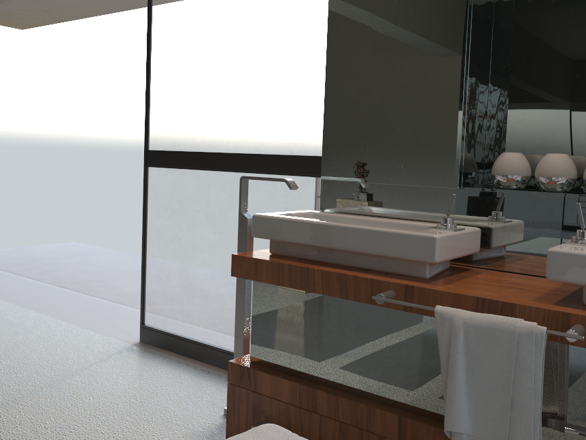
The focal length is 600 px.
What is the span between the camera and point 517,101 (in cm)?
222

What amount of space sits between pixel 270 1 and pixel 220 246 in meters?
2.27

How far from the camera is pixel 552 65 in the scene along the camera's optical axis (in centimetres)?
213

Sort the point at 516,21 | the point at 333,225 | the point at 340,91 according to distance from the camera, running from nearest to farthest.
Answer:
the point at 333,225
the point at 516,21
the point at 340,91

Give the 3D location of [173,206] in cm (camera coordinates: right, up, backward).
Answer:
(-116, 14, -591)

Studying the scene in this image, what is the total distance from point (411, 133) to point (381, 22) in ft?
1.48

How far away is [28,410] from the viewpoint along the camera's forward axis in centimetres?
252

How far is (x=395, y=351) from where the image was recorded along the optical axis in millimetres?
1878

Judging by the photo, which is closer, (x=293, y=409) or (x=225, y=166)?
(x=293, y=409)

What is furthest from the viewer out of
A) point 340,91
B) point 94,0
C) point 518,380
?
point 94,0

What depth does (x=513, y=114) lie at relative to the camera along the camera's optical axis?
87.8 inches

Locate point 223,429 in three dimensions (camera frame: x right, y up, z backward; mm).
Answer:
(-272, -817, -2399)

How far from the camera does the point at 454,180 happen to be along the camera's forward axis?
2143 millimetres

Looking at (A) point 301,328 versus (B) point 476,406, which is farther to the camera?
(A) point 301,328

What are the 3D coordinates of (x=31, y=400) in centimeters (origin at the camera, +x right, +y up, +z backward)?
(-110, -76, -262)

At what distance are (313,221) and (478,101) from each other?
780mm

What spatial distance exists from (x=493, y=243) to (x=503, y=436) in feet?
2.43

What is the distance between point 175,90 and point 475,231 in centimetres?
453

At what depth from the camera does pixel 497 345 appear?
5.03 ft

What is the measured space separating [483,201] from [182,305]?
7188mm

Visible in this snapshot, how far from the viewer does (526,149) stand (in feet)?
7.24

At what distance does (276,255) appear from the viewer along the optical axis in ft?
7.31
